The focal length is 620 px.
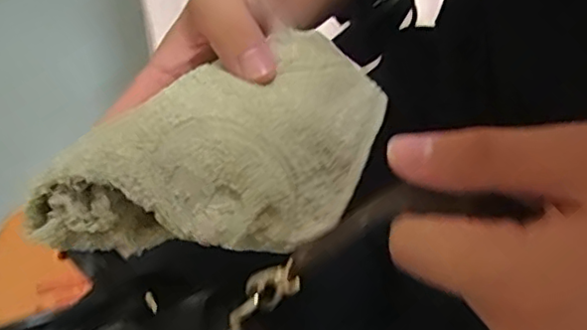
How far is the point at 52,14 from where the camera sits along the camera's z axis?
6.424 ft

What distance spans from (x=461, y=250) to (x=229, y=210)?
104 millimetres

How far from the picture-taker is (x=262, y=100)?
0.26 metres

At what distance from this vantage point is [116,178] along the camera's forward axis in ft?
0.75

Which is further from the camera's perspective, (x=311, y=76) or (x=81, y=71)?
(x=81, y=71)

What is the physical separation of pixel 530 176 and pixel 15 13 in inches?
75.15

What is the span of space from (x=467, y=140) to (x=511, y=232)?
0.03m

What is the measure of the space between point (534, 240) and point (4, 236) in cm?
86.1

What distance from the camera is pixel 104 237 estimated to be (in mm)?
246

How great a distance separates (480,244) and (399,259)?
0.091ft

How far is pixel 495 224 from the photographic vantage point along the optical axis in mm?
196

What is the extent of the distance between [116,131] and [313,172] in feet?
0.28

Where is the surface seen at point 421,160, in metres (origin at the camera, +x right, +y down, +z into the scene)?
(0.043, -0.002, 0.207)

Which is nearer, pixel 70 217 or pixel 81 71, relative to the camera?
pixel 70 217

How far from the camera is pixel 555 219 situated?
0.19 metres

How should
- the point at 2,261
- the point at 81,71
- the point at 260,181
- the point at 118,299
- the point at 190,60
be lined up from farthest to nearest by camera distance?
1. the point at 81,71
2. the point at 2,261
3. the point at 118,299
4. the point at 190,60
5. the point at 260,181

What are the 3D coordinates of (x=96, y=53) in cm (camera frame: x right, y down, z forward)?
(-66.8, -37.9, 213.2)

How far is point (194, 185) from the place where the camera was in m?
0.25

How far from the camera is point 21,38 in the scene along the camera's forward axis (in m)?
1.84

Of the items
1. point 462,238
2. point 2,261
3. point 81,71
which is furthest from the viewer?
point 81,71

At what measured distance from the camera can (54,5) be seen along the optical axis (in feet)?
6.46

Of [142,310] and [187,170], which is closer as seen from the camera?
[187,170]

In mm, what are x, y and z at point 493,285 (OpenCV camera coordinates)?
(61, 37, 187)
